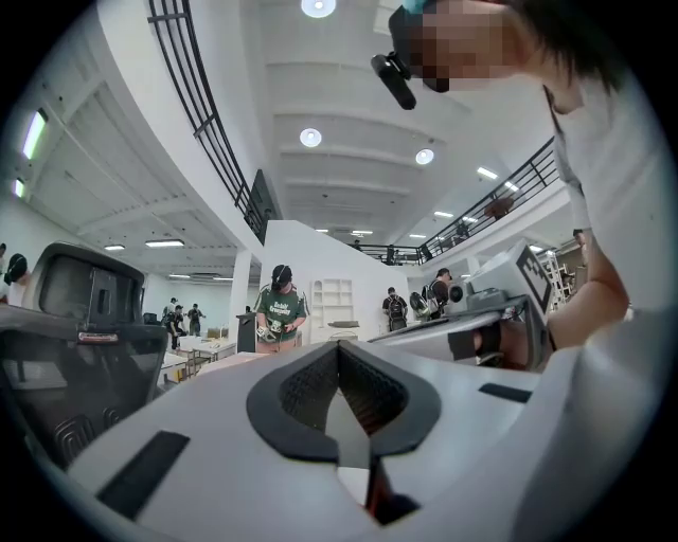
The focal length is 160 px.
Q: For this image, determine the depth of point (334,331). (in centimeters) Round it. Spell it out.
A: three hundred thirty centimetres
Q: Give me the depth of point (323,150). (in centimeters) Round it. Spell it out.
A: three hundred eighty-six centimetres
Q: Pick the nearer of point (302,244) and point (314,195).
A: point (302,244)
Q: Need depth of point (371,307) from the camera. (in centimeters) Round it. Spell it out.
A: three hundred sixty-six centimetres
